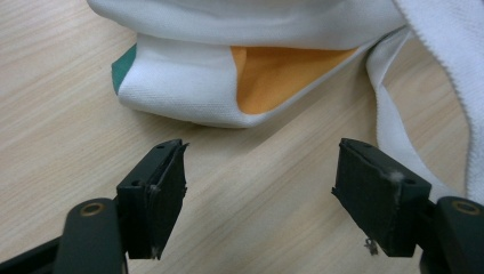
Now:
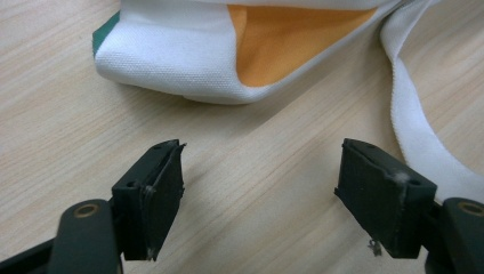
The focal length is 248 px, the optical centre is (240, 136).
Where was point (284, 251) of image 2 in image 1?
[279, 259]
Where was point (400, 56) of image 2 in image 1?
[383, 83]
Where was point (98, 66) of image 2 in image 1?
[121, 97]
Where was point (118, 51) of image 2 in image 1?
[137, 85]
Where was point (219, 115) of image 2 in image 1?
[222, 137]
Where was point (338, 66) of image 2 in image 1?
[328, 93]
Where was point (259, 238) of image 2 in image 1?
[257, 246]
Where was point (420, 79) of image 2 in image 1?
[401, 104]
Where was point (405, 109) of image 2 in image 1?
[387, 131]
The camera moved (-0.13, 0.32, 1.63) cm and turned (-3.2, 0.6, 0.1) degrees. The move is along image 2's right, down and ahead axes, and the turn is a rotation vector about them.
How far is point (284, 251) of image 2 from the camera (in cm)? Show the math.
Match in image 1: (279, 259)
Lens distortion: small
With the camera's turn undone = (279, 259) rotated by (3.2, -0.6, -0.1) degrees = (276, 242)
Disparity in y = 242 − 251 = -9 px, too small to triangulate
Depth by eye ≈ 10.2 cm
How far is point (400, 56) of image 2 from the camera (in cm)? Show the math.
Match in image 1: (383, 83)
Lens distortion: small
With the camera's turn undone = (383, 83) rotated by (3.2, -0.6, -0.1) degrees = (381, 68)
Disparity in x = 381 − 400 = -19 px
Pixels from centre = 381 − 240 = 141 px
Depth = (focal length × move right − pixels from centre × move ahead) ÷ disparity = (248 × (-0.13) − 141 × 1.63) ÷ (-19) = (-32.24 − 229.83) ÷ (-19) = -262.07 ÷ (-19) = 13.8 cm
